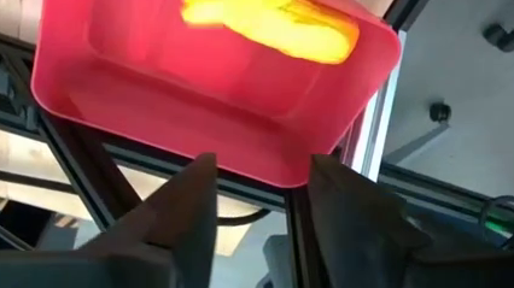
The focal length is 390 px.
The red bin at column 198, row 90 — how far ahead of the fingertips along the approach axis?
20.2 cm
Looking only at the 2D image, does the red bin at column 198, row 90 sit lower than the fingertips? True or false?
false
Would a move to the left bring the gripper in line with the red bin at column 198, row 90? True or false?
true
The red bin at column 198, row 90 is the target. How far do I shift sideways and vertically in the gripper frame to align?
3.4 cm to the left, 4.1 cm down
